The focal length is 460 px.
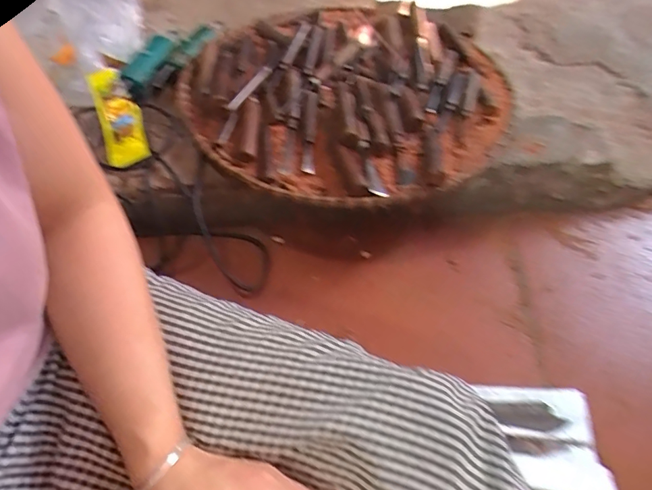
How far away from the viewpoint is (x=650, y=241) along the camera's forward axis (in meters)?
0.712

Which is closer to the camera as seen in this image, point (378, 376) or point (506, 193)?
point (378, 376)

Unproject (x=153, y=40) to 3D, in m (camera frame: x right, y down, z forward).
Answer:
(-0.303, -0.360, 0.806)

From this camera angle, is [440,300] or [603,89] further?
[603,89]

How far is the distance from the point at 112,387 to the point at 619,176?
0.738 m

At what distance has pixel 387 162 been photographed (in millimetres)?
621

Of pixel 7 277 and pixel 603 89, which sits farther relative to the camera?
pixel 603 89

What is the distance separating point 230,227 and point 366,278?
0.217 m

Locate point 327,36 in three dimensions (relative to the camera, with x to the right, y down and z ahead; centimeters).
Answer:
(0.3, -34.3, 75.2)

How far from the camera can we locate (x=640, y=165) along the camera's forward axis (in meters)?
0.759

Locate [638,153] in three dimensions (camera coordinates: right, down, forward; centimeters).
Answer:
(51.2, -15.0, 74.4)

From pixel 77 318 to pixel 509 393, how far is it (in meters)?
0.485

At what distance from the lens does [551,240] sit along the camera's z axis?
696mm

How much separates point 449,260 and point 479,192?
117 millimetres

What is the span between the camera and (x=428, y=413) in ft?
1.118

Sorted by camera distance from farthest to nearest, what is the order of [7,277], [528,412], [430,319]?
[430,319]
[528,412]
[7,277]

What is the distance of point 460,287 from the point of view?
65.2 centimetres

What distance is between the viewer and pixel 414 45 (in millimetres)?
777

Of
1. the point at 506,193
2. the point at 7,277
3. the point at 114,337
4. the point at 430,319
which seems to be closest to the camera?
the point at 7,277

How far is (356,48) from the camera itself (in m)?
0.746

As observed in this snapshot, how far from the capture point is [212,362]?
365 mm

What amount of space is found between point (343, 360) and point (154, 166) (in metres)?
0.429

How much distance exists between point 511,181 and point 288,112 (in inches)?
13.80
